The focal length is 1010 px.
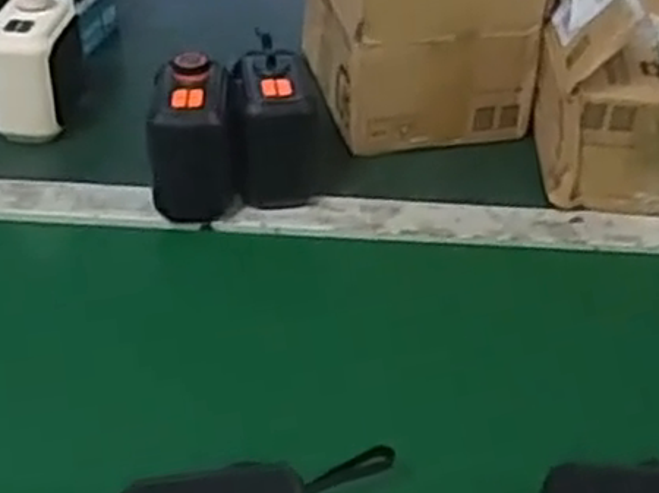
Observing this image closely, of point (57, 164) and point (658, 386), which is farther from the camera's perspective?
point (57, 164)

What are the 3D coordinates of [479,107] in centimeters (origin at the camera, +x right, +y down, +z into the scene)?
(12.2, -11.3, 80.9)

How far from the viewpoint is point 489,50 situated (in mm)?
779

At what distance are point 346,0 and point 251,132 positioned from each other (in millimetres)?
135

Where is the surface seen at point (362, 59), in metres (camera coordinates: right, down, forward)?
(0.025, -0.142, 0.760)

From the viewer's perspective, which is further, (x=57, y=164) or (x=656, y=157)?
(x=57, y=164)

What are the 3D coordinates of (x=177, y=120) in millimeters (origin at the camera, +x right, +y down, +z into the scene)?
(-101, -85, 682)

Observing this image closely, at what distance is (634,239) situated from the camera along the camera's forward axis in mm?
729

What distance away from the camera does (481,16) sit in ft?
2.53

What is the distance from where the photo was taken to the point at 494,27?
2.536 feet

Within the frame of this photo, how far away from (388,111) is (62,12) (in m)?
0.26

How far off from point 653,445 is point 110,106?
1.664ft

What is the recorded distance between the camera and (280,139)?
0.74 meters

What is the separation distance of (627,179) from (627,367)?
0.14 metres

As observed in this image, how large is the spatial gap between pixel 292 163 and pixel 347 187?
0.248 ft

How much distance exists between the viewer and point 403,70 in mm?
772

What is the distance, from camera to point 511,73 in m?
0.79

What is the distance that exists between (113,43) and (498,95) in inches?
16.04

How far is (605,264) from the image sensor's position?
2.403 ft

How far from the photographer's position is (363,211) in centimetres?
74.4
